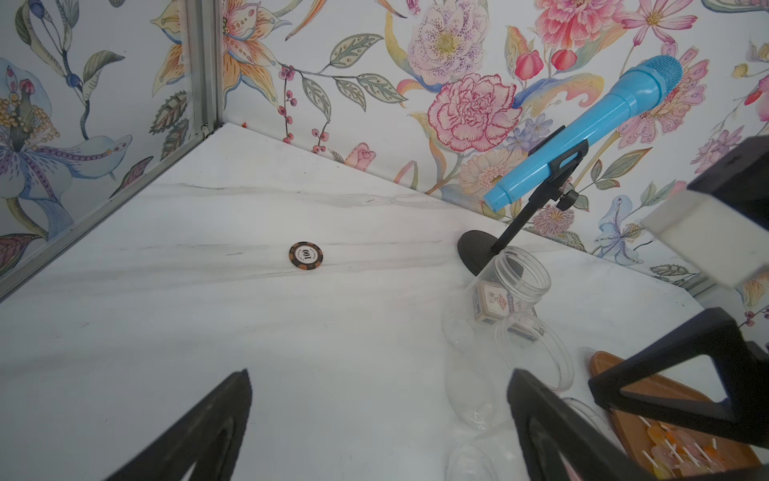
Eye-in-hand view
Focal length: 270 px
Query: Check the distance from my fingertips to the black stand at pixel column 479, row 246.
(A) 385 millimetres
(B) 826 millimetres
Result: (A)
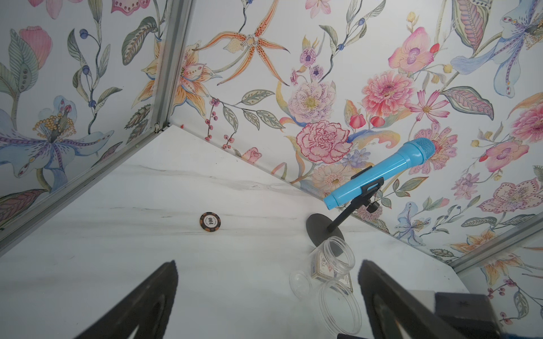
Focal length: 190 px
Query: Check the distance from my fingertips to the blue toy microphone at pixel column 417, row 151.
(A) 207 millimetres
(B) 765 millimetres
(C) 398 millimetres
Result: (C)
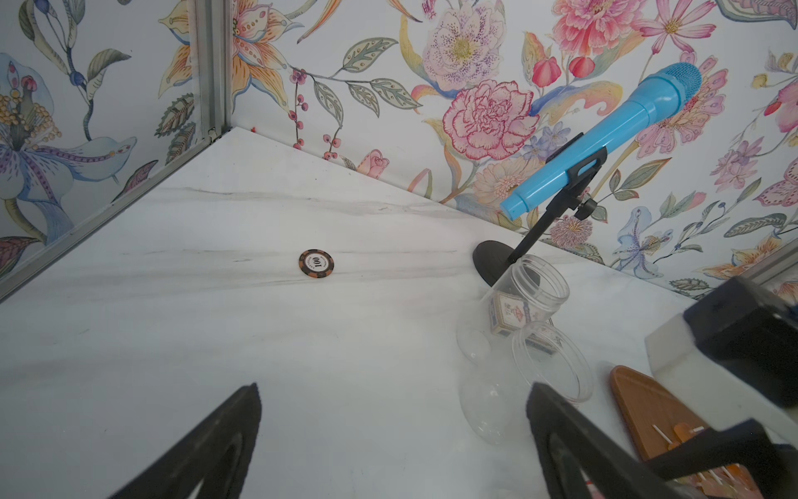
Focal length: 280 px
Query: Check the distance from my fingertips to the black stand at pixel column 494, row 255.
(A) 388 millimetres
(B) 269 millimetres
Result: (A)
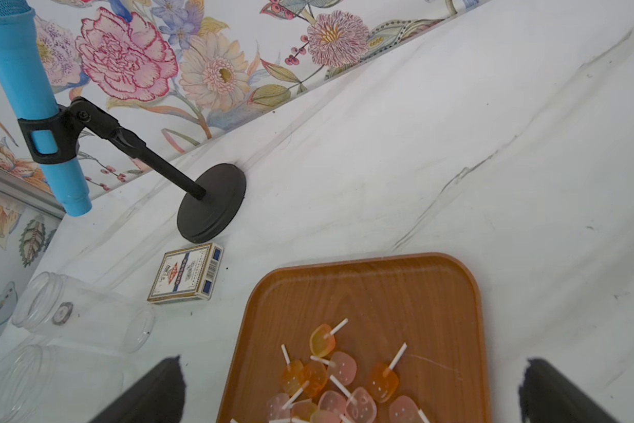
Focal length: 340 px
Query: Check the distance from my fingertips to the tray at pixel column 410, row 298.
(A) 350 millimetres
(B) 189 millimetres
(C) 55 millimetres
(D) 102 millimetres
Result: (B)
